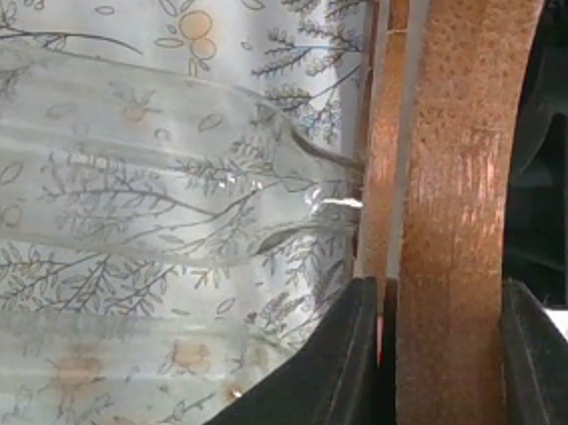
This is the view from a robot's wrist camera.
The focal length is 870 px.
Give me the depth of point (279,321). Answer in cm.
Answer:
36.9 cm
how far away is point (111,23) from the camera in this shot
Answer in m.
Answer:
0.362 m
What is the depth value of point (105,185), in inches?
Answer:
14.5 in
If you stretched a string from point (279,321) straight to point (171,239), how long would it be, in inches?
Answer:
2.2 in
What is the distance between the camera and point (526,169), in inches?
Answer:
9.6 in
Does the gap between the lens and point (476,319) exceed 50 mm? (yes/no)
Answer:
Yes
